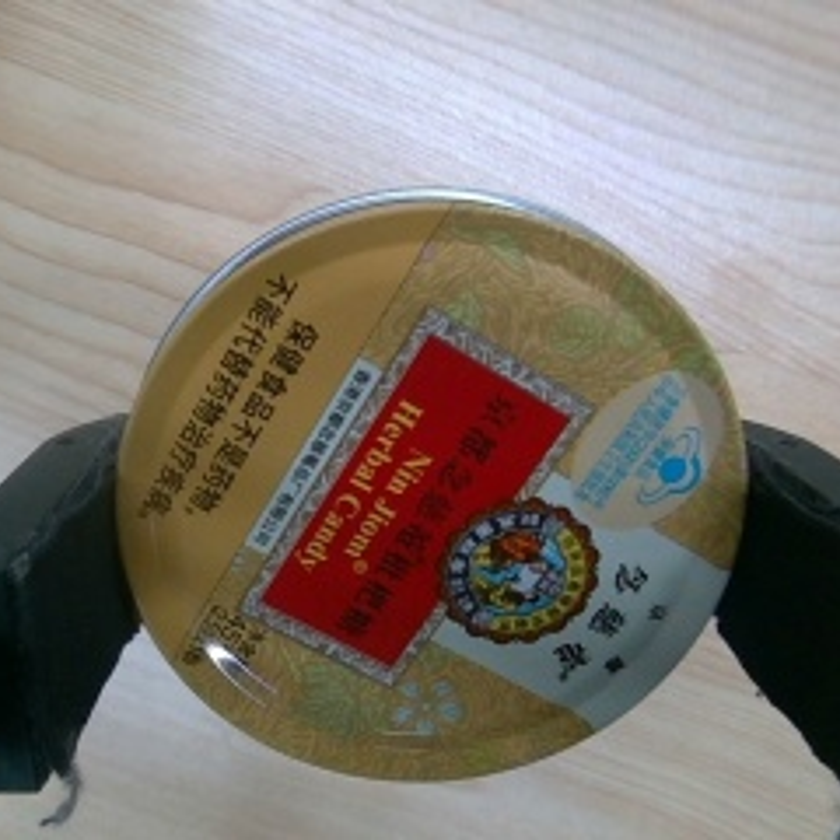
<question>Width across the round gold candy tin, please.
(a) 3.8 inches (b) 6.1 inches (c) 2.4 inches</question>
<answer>c</answer>
